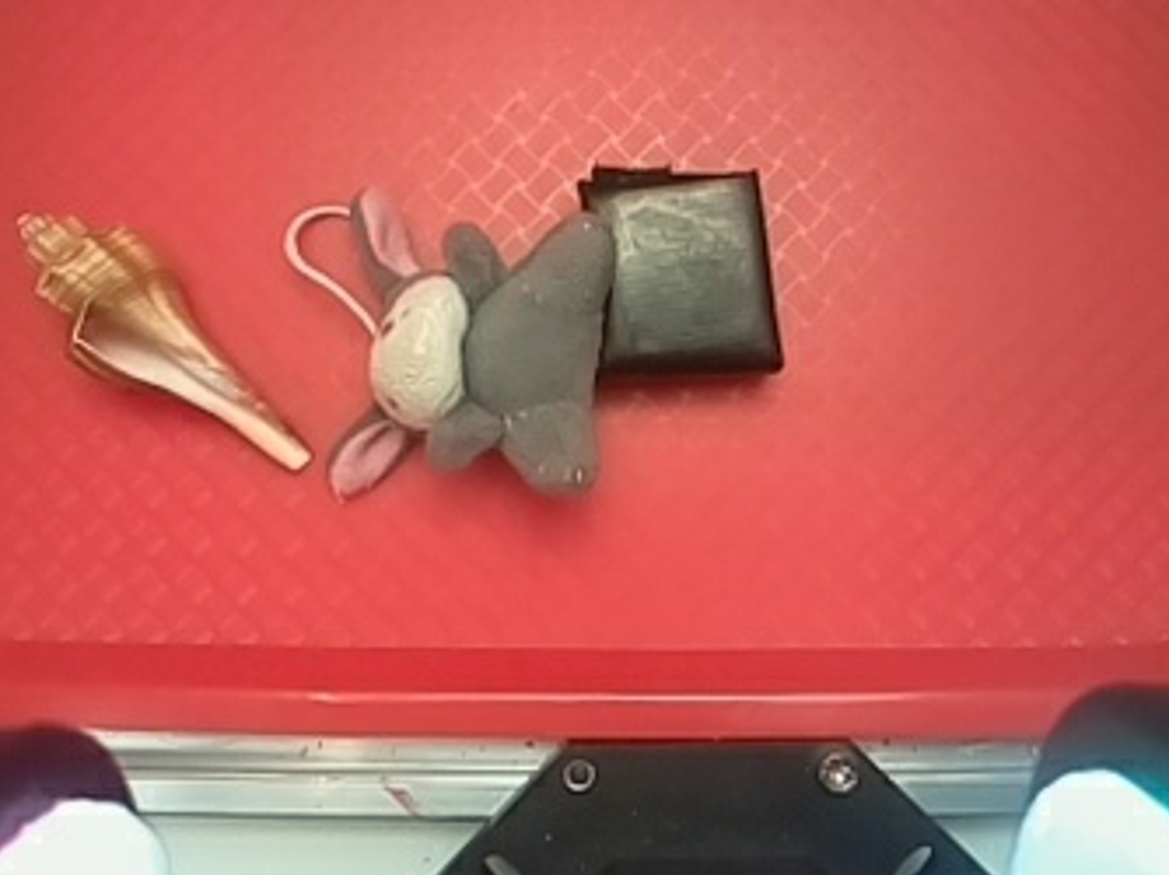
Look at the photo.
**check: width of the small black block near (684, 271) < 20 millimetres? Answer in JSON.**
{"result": false}

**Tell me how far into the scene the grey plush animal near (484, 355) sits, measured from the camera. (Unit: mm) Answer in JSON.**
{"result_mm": 253}

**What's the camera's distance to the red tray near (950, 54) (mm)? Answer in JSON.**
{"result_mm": 300}

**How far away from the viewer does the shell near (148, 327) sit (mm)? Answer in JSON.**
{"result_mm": 275}

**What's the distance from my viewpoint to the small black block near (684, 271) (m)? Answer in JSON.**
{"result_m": 0.27}

